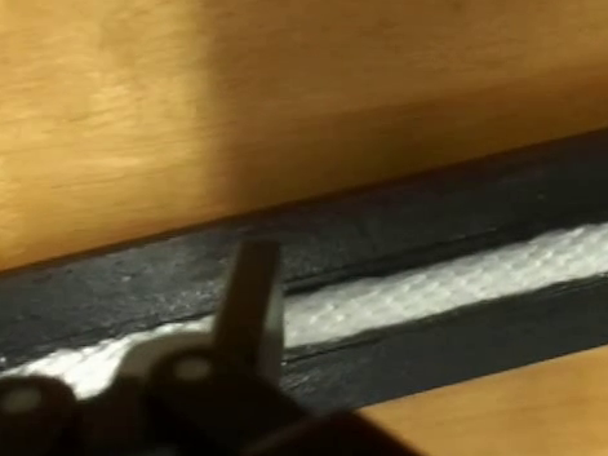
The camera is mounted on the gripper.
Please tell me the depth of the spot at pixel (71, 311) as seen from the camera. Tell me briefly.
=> The camera sees the spot at pixel (71, 311) at a depth of 11.5 in.
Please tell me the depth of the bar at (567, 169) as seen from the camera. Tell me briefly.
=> The camera sees the bar at (567, 169) at a depth of 11.4 in.
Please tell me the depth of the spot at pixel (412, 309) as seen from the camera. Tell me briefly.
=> The camera sees the spot at pixel (412, 309) at a depth of 11.7 in.
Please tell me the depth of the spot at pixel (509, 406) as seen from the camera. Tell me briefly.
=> The camera sees the spot at pixel (509, 406) at a depth of 14.5 in.
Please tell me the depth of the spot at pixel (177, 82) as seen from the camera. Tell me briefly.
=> The camera sees the spot at pixel (177, 82) at a depth of 13.2 in.
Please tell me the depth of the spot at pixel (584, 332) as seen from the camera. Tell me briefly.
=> The camera sees the spot at pixel (584, 332) at a depth of 11.8 in.
